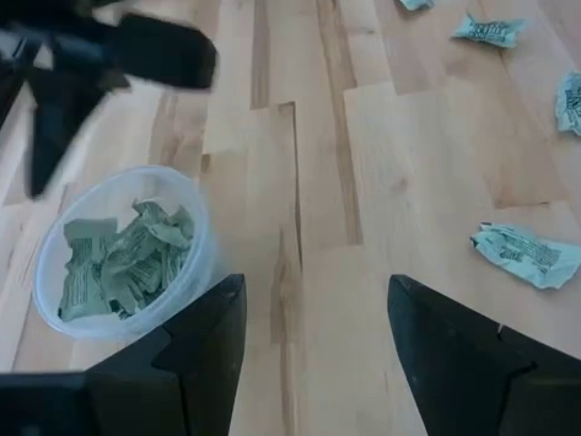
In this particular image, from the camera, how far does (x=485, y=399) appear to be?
64mm

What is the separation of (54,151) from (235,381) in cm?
16.9

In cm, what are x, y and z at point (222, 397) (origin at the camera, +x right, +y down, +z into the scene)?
(-1.4, 3.7, 8.0)

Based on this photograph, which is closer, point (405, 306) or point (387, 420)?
point (405, 306)

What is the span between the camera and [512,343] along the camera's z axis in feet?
0.222

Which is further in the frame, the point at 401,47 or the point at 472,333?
the point at 401,47

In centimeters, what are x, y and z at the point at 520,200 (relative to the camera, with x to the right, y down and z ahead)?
(15.0, -1.1, 26.1)

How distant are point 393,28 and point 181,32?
10.99 inches

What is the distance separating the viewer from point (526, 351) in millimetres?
65

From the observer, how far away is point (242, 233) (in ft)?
0.987

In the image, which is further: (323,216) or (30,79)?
(323,216)

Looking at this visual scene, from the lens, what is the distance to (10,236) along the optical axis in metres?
0.364

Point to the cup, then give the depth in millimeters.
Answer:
(120, 263), 226 millimeters

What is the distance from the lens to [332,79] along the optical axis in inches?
14.34

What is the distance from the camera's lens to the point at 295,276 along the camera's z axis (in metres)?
0.272

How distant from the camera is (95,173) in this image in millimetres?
379

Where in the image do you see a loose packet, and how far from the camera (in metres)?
(528, 254), 0.239 metres

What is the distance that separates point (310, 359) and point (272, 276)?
0.062m

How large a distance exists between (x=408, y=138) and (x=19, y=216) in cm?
36.3
